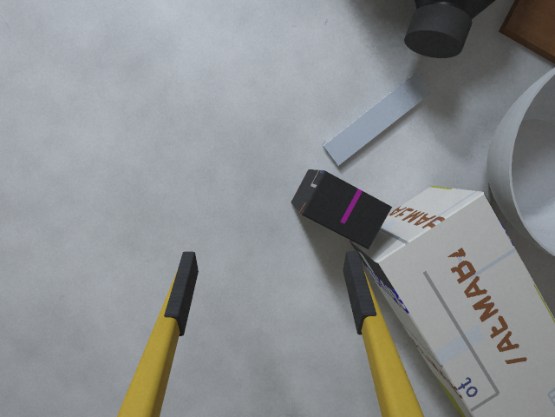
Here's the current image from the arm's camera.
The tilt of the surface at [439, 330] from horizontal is 0°.
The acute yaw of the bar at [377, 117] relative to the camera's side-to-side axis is 38°.
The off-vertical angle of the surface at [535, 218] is 35°.
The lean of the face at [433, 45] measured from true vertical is 0°.
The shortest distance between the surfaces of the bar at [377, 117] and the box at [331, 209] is 1.1 centimeters.
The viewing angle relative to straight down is 8°.
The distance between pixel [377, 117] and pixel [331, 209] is 8.2 centimeters.
